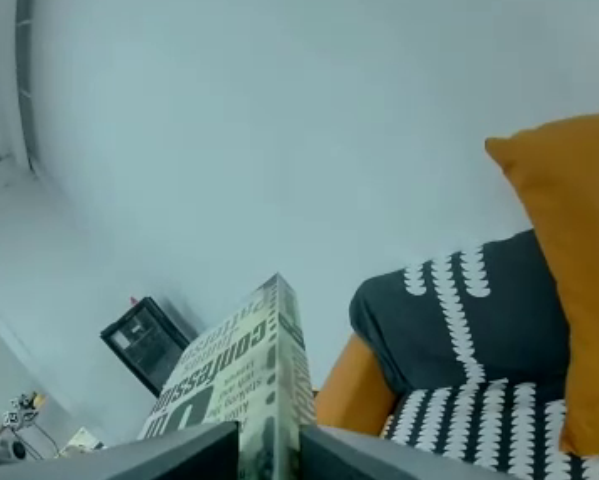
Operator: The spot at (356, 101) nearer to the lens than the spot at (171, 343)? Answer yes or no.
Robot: yes
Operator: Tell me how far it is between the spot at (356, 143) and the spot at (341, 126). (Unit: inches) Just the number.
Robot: 1.8
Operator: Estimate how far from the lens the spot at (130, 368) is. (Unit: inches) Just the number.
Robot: 43.2
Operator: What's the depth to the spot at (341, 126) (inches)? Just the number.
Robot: 20.7
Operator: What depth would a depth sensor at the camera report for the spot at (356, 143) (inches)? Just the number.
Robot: 20.7
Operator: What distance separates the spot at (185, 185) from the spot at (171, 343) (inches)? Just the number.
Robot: 35.0
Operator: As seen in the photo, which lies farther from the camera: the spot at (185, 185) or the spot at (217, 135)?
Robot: spot at (185, 185)
